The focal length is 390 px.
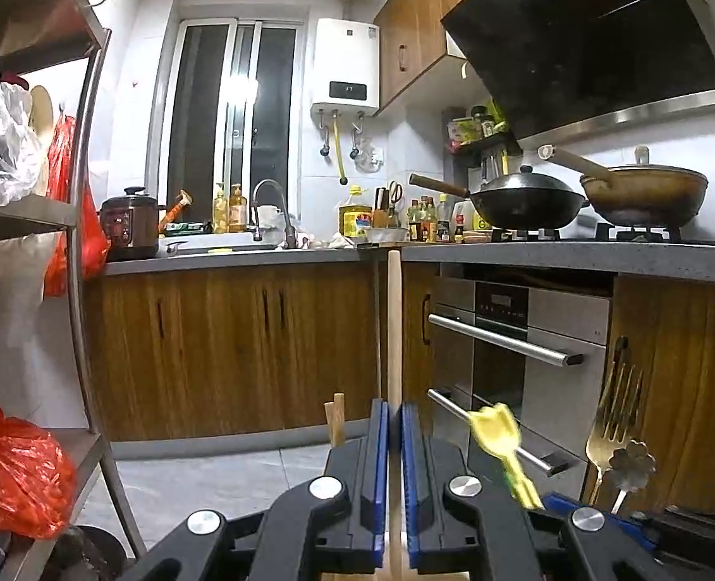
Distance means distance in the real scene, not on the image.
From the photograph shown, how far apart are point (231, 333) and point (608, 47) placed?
5.063 feet

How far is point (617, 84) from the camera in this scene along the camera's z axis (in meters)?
0.821

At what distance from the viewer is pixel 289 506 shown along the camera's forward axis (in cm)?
7.0

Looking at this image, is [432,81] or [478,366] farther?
[432,81]

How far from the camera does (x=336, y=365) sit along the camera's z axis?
4.886 feet

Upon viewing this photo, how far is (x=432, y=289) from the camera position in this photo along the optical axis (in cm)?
108.1

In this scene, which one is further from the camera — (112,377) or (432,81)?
(432,81)

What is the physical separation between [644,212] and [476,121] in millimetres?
1079

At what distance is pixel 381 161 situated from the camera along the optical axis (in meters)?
2.012

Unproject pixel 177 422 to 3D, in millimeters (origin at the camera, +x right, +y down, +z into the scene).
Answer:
(-705, 492, 1326)

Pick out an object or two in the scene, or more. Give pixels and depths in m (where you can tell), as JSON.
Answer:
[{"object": "gold fork", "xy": [616, 409]}, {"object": "flower-headed utensil", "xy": [633, 462], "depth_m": 0.146}, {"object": "yellow spoon", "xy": [500, 428], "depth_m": 0.156}, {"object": "oven", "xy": [522, 339]}]

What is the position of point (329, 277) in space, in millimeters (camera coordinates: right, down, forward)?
(-104, -50, 1455)

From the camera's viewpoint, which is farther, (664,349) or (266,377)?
(266,377)

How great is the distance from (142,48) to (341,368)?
1.885 metres

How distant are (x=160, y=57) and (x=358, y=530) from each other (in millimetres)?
2203

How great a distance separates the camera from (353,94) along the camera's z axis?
1805 millimetres

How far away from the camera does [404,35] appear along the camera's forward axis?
5.054 ft

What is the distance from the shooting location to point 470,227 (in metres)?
1.604
